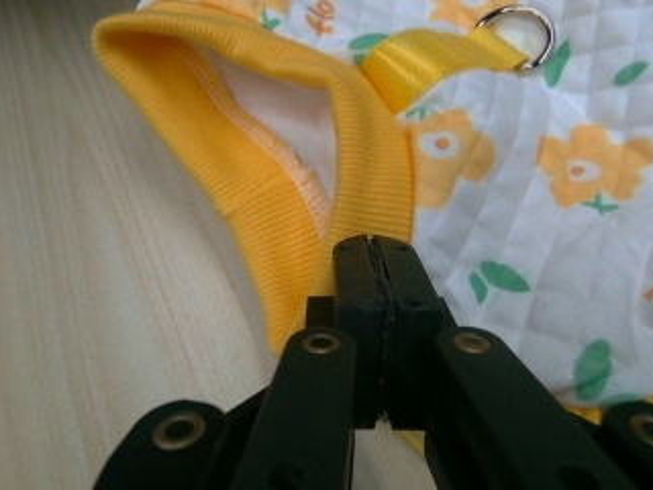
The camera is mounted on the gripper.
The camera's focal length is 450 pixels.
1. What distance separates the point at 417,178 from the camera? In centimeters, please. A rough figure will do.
The depth is 10 cm.
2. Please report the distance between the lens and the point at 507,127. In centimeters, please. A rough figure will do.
12 cm, roughly.
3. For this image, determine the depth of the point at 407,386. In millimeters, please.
It's about 74 mm away.
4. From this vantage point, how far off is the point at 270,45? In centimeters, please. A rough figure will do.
The camera is 10 cm from the point at 270,45.
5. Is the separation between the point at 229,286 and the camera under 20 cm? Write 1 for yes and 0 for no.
1
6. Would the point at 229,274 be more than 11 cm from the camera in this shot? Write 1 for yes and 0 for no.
1
